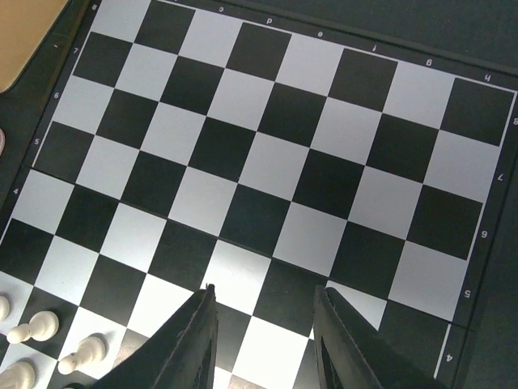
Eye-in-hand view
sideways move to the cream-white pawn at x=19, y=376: 13.1cm left
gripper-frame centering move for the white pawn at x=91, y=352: 9.1cm left and 7.6cm down
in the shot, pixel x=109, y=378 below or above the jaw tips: below
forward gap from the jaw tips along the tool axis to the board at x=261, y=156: 9.9cm
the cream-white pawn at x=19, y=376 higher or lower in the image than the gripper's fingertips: lower
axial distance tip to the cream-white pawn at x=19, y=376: 3.6cm
